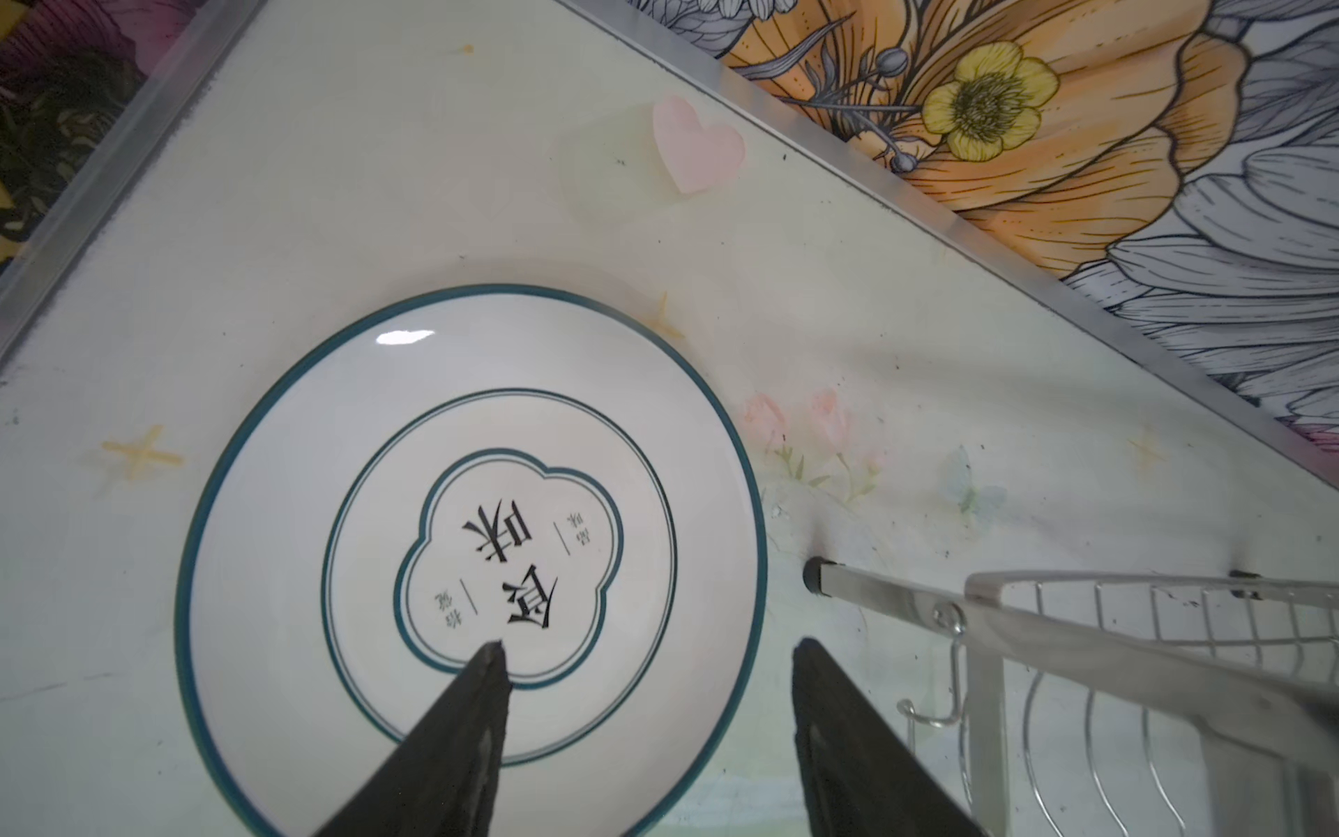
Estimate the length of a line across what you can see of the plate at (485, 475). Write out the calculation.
Real size: about 19.9 cm
Edge pixels: (183, 559), (765, 562)
Size in the image = sqrt((765 - 183)^2 + (562 - 559)^2) = 582 px
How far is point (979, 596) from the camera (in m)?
0.150
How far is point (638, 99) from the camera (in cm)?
24.0
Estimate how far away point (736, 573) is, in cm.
19.8
